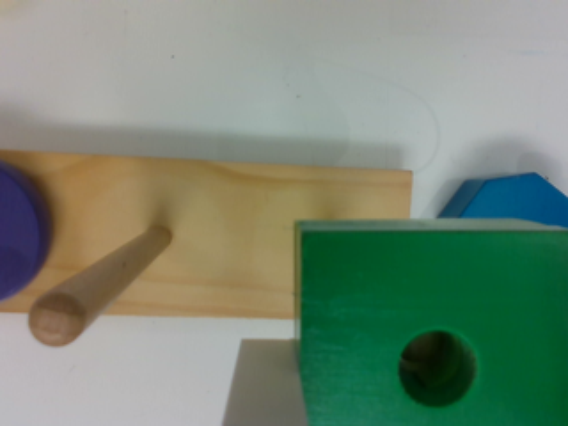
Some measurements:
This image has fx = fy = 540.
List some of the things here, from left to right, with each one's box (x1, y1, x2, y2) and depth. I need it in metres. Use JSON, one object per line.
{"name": "wooden peg board", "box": [0, 151, 412, 318], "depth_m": 0.295}
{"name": "purple round block", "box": [0, 162, 50, 300], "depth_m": 0.268}
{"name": "blue block", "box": [438, 172, 568, 227], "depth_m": 0.301}

